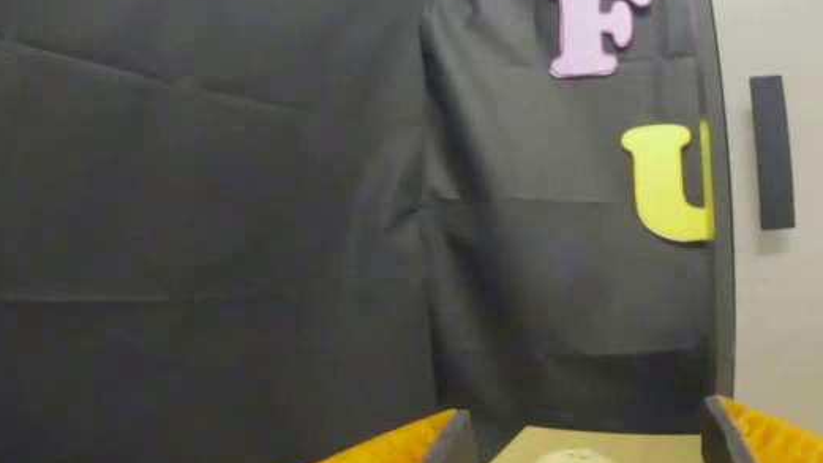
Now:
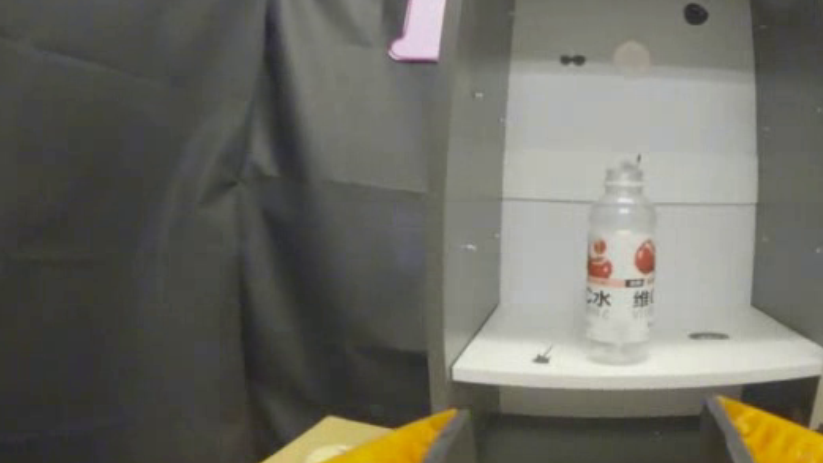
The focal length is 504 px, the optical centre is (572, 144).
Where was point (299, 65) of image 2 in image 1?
[465, 89]
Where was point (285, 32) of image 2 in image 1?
[443, 58]
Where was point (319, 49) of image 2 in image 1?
[482, 73]
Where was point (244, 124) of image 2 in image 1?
[417, 150]
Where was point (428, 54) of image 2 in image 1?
[590, 70]
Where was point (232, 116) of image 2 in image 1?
[405, 143]
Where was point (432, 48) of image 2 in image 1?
[593, 64]
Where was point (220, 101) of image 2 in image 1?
[391, 129]
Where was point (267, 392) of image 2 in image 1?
[450, 410]
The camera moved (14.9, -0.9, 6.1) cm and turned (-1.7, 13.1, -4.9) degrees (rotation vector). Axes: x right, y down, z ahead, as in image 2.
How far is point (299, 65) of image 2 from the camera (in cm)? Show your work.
Same point in image 1: (465, 89)
Lens distortion: too large to triangulate
Estimated depth ≈ 118.4 cm
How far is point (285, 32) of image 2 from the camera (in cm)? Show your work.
Same point in image 1: (443, 58)
Lens distortion: too large to triangulate
Estimated depth ≈ 119.5 cm
